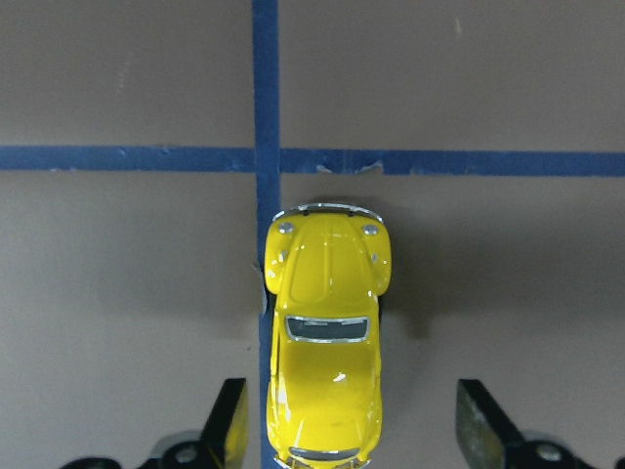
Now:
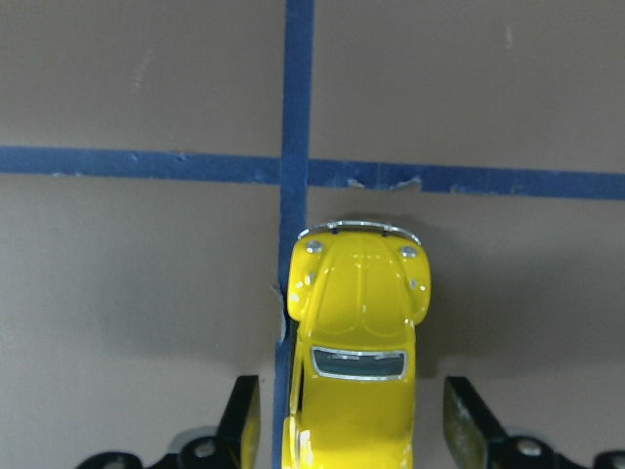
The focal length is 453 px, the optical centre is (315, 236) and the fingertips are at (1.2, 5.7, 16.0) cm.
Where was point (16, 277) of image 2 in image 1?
[23, 263]
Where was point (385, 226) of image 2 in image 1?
[350, 207]
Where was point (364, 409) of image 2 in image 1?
[333, 367]
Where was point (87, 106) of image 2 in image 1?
[77, 107]
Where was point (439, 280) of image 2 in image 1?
[404, 251]
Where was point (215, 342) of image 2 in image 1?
[204, 316]
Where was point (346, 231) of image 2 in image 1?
[315, 212]
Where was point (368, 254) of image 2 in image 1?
[334, 233]
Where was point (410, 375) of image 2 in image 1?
[373, 337]
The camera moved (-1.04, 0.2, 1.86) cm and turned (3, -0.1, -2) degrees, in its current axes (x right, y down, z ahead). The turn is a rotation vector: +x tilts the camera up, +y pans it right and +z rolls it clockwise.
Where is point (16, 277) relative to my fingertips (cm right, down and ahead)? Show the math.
Match in image 1: (23, 263)
Lens distortion: small
Without the rotation = (23, 263) rotated by (-3, 0.1, 2) degrees = (22, 277)
Disparity in x = 22 − 16 = 6 px, too small to triangulate
Depth ≈ 17.1 cm
Right of the camera = (x − centre x) × depth ÷ focal length = (16 − 315) × 17.1 ÷ 453 = -11.3 cm
Down from the camera = (y − centre y) × depth ÷ focal length = (277 − 236) × 17.1 ÷ 453 = 1.5 cm
From the fingertips = (right, down, depth) − fingertips = (-11.3, 1.5, 17.1) − (1.2, 5.7, 16.0) = (-12.5, -4.2, 1.1) cm
Between the fingers? no
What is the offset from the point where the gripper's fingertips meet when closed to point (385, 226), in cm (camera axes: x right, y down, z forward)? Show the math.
Match in image 1: (350, 207)
Lens distortion: small
Without the rotation = (350, 207) rotated by (-3, 0.1, 2) degrees = (351, 232)
Disparity in x = 351 − 385 = -34 px
Pixels from centre = 351 − 315 = 36 px
Depth = (focal length × move right − pixels from centre × move ahead) ÷ disparity = (453 × (-1.04) − 36 × 1.86) ÷ (-34) = (-471.12 − 66.96) ÷ (-34) = -538.08 ÷ (-34) = 15.8 cm
Right of the camera = (x − centre x) × depth ÷ focal length = (385 − 315) × 15.8 ÷ 453 = 2.4 cm
Down from the camera = (y − centre y) × depth ÷ focal length = (226 − 236) × 15.8 ÷ 453 = -0.3 cm
From the fingertips = (right, down, depth) − fingertips = (2.4, -0.3, 15.8) − (1.2, 5.7, 16.0) = (1.2, -6.0, -0.2) cm
Between the fingers? no
